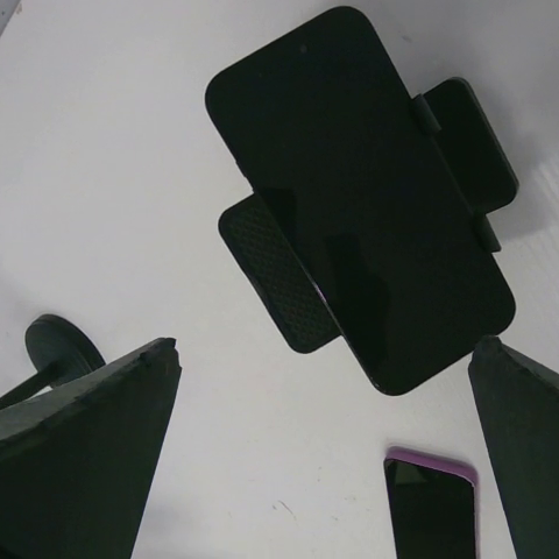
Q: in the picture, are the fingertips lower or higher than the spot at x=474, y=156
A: lower
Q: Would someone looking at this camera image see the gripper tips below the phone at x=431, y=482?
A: no
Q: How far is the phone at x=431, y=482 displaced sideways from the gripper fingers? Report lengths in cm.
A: right 8
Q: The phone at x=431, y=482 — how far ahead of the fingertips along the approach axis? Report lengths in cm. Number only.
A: 4
